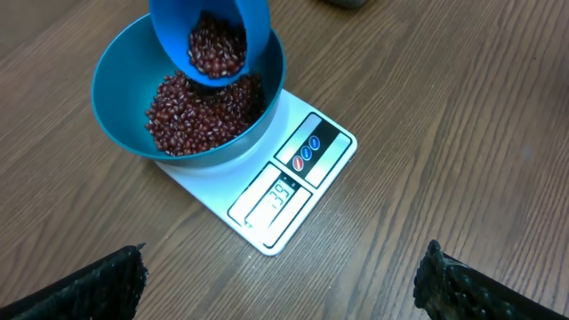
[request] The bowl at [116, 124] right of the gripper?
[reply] no
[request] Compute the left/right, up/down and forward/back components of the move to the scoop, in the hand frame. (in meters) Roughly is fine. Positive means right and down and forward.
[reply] -0.06, -0.07, 0.20
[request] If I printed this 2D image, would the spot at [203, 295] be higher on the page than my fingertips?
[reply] no
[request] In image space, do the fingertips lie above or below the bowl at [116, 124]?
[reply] below
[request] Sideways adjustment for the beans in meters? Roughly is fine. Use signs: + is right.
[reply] -0.08
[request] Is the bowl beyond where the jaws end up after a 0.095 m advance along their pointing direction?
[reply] yes
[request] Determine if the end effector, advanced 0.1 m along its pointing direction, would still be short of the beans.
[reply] yes
